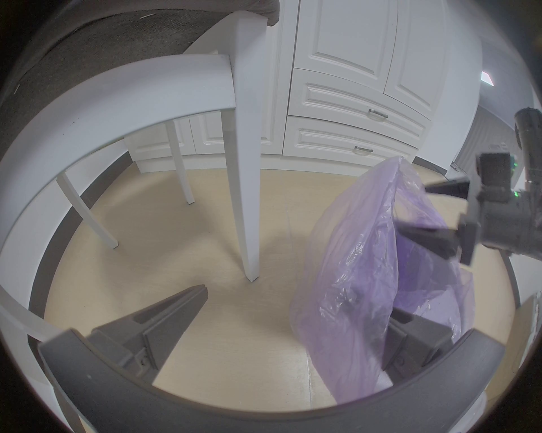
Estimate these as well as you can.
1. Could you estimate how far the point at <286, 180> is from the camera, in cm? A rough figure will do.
65
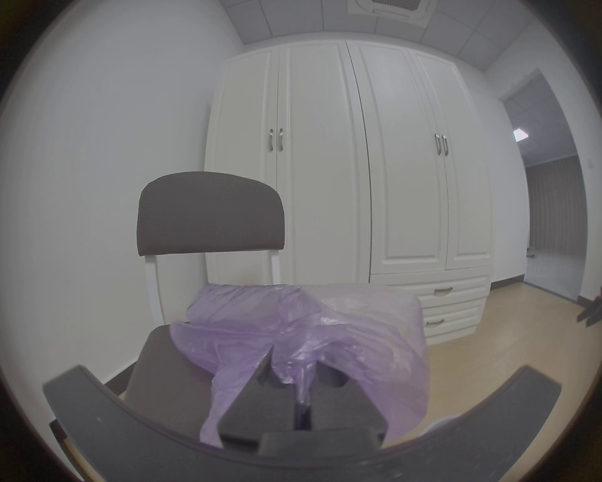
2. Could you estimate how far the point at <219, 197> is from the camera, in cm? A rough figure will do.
37
